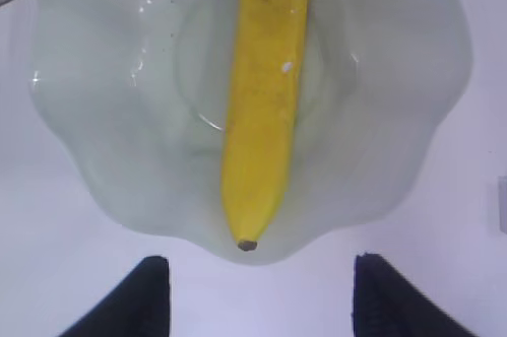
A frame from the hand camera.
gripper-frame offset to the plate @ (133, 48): 7.3 cm to the left, 2.8 cm up, 19.4 cm forward
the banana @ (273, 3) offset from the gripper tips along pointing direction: 16.8 cm
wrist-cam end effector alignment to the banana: 0.7 cm to the right, 5.5 cm up
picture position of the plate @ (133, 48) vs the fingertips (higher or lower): higher
